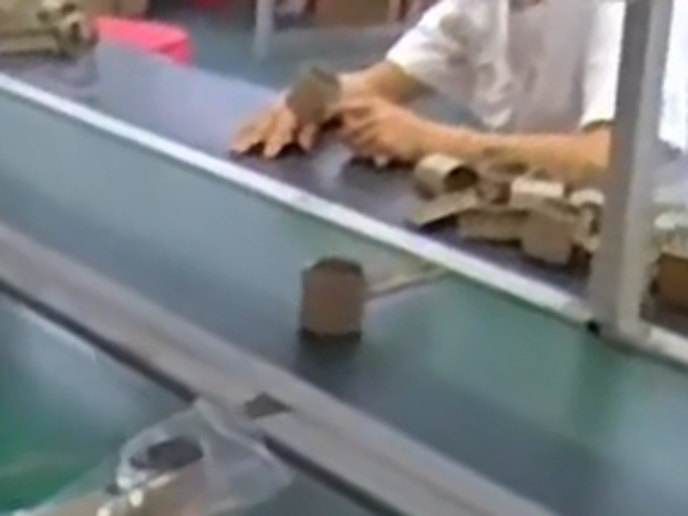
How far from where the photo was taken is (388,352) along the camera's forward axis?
1525 millimetres

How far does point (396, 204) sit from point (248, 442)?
0.853 metres

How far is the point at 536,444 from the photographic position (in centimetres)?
139.5

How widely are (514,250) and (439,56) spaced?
0.552 meters

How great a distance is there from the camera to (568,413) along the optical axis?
147.3cm

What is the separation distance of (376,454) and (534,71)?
908 millimetres

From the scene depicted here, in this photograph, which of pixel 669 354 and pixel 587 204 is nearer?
pixel 669 354

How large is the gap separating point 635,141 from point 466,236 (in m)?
0.336

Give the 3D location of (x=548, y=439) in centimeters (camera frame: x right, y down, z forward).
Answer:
(17.0, 15.1, 139.7)

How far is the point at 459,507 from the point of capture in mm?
1164

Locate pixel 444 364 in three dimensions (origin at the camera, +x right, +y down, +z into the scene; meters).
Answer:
(0.090, 0.096, 1.513)

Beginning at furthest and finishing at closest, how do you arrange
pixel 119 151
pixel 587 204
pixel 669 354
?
pixel 119 151 → pixel 587 204 → pixel 669 354

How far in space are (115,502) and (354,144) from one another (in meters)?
0.961

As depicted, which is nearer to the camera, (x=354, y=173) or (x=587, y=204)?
(x=587, y=204)

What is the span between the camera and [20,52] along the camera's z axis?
245.2 centimetres

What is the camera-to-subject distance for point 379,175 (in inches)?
77.48

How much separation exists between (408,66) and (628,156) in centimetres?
80.8

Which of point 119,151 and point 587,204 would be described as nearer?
point 587,204

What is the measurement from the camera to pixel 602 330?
4.789ft

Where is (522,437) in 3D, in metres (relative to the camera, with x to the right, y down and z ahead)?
(0.148, 0.149, 1.396)

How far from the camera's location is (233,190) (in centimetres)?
184.6

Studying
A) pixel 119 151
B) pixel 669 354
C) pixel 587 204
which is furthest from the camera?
pixel 119 151

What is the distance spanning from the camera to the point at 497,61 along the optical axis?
2.102 metres
